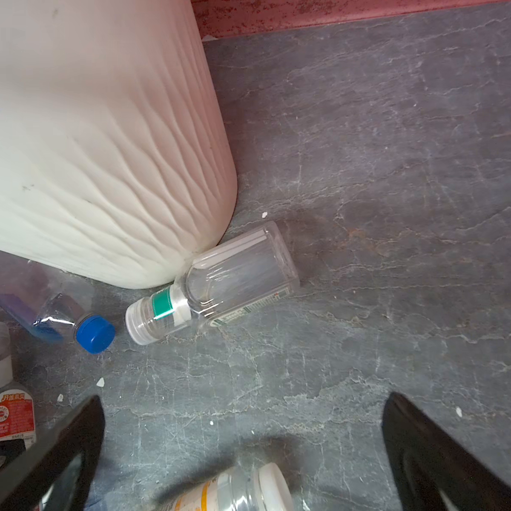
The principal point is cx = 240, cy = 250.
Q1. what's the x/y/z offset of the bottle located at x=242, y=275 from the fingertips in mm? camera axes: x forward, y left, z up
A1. (149, -4, 28)

